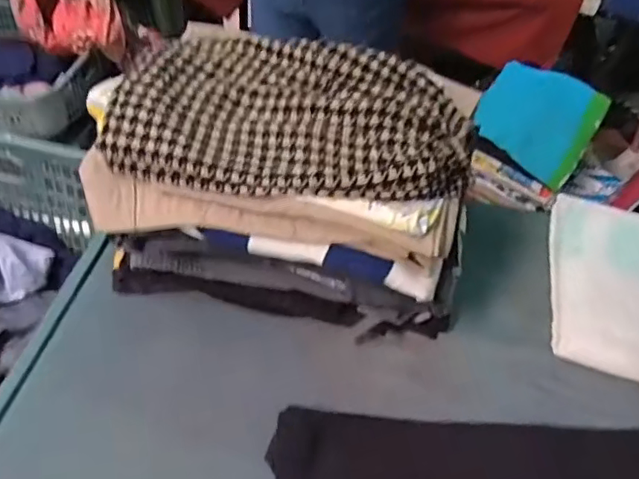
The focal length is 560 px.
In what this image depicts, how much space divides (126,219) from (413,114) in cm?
26.0

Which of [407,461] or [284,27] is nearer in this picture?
[407,461]

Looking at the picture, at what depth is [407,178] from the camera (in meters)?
0.44

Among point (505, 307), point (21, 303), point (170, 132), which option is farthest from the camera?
point (21, 303)

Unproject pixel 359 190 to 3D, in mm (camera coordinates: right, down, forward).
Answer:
(31, -38, 438)

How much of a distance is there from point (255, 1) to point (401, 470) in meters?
1.01

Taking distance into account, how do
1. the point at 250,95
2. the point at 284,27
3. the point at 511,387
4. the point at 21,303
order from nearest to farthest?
the point at 250,95 → the point at 511,387 → the point at 21,303 → the point at 284,27

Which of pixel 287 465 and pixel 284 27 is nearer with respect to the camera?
pixel 287 465

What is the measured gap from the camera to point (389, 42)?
119.7 centimetres

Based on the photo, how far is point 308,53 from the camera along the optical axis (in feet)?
1.76

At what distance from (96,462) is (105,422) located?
4.1 centimetres

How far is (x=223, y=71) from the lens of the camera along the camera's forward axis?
0.54 meters

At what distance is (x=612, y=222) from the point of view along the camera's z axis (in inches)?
27.16

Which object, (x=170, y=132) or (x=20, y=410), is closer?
(x=170, y=132)

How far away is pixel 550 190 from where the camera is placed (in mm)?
1097

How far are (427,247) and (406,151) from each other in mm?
87

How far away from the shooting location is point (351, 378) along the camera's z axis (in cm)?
55.2

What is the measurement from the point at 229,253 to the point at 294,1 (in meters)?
0.85

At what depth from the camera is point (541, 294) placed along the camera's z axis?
2.129ft

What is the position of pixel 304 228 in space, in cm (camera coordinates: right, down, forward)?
(-1.2, -0.9, 45.9)

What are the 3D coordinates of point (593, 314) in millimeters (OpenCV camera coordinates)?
(297, 81, 613)

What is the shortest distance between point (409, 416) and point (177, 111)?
1.161 ft

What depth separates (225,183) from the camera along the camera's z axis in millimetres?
443
